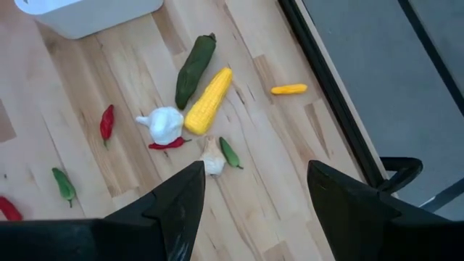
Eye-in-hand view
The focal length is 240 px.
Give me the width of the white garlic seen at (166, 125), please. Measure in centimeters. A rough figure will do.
6 centimeters
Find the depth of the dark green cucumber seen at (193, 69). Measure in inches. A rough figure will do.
15 inches
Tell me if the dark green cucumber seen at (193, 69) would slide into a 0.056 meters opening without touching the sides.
Yes
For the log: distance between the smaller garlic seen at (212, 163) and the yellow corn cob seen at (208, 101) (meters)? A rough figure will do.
0.10 meters
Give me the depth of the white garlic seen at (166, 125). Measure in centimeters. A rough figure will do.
34 centimeters
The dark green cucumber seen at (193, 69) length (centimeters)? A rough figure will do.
13 centimeters
